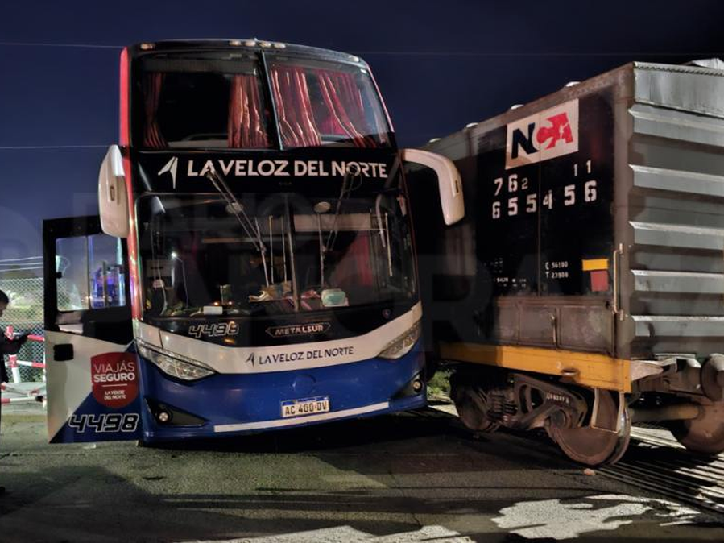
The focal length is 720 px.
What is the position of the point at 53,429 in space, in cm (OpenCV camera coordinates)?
(-295, 151, 681)

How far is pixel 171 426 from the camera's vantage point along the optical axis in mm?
6087

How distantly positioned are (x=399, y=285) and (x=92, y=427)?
3246 millimetres

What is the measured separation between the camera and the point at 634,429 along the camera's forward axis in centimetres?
849

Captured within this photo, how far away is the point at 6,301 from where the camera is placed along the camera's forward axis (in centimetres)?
594

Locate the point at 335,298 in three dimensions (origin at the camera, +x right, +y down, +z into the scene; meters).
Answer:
(-0.25, 0.25, 6.60)

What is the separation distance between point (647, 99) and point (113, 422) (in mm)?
5616

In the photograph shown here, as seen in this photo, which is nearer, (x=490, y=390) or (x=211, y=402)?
(x=211, y=402)

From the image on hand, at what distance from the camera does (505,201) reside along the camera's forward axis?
7.30m

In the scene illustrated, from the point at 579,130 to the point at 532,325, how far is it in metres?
1.86

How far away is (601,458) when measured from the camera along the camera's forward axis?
255 inches

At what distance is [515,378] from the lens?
290 inches

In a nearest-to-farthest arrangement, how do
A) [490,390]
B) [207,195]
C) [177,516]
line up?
1. [177,516]
2. [207,195]
3. [490,390]

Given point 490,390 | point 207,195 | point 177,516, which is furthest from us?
point 490,390

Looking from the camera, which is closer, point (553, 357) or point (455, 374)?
point (553, 357)

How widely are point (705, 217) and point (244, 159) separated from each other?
13.5ft

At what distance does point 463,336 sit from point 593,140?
2678mm

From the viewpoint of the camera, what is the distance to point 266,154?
263 inches

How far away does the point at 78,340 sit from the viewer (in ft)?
22.4

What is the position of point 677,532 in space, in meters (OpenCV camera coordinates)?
(2.14, 1.77, 4.89)

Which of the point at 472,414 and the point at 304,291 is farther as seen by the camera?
the point at 472,414

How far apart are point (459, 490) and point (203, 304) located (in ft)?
8.84

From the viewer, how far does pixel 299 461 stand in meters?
7.15
